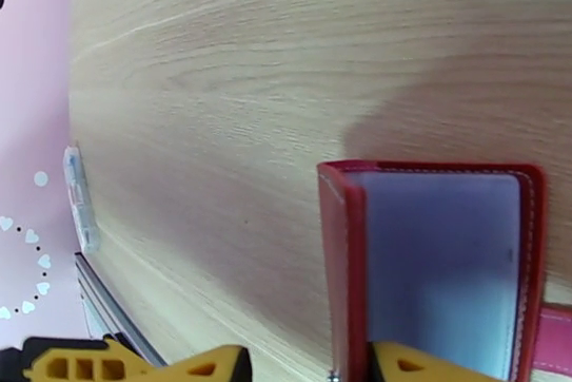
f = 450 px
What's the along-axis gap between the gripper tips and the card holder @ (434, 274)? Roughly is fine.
3 centimetres more.
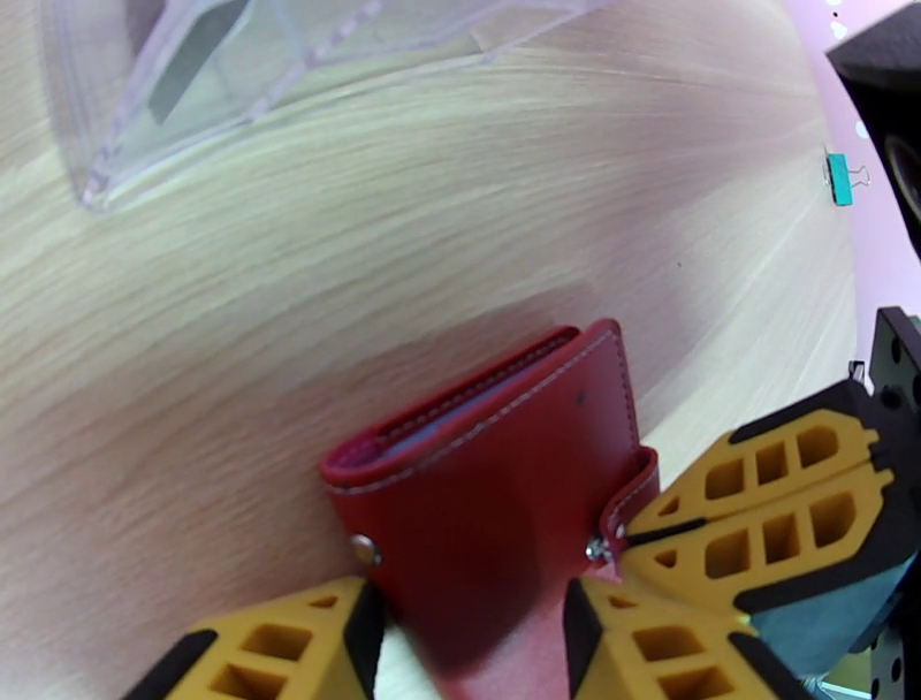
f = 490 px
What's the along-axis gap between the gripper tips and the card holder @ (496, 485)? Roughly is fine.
1 centimetre more.
